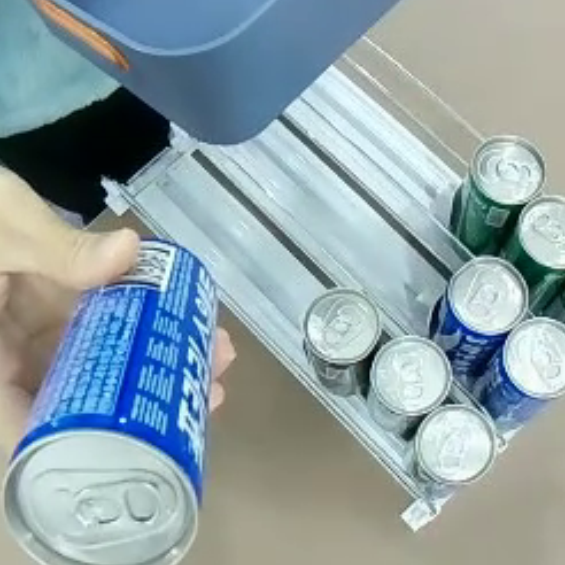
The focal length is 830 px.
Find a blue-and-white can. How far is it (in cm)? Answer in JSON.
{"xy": [104, 483], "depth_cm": 20.4}
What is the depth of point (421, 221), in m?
0.665
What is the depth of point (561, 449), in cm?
62.1
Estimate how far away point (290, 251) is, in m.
0.676
